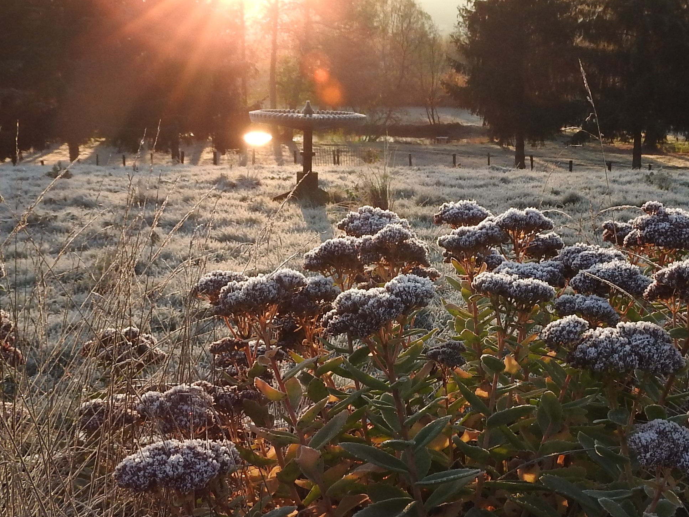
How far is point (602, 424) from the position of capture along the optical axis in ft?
7.85

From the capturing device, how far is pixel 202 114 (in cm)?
2639

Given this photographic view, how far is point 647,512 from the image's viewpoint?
1841 millimetres

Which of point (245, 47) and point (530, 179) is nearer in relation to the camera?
point (530, 179)

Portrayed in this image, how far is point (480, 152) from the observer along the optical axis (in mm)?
33650

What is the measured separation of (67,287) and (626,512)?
13.1ft

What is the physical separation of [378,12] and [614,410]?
144 feet

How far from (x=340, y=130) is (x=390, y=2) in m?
9.53

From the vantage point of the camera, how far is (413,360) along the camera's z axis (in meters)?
2.37

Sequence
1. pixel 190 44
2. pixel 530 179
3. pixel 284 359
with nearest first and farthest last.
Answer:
1. pixel 284 359
2. pixel 530 179
3. pixel 190 44

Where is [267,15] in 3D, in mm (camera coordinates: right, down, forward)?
(-3721, -11759, 36603)

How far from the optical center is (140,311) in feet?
14.8

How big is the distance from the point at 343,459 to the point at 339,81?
3740 cm

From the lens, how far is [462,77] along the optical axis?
1729 inches

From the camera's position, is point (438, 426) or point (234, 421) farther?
point (234, 421)

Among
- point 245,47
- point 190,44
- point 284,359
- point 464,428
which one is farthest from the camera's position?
point 245,47

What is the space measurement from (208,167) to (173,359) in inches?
650

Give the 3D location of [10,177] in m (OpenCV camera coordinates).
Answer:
(-6.25, -1.52, 14.19)

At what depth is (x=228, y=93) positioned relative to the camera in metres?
26.6

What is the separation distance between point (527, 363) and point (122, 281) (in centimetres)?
168

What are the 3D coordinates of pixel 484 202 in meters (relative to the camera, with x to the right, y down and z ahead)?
(2.32, -0.93, 12.78)

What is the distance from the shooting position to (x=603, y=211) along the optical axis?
4.43m

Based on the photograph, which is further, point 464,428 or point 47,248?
point 47,248
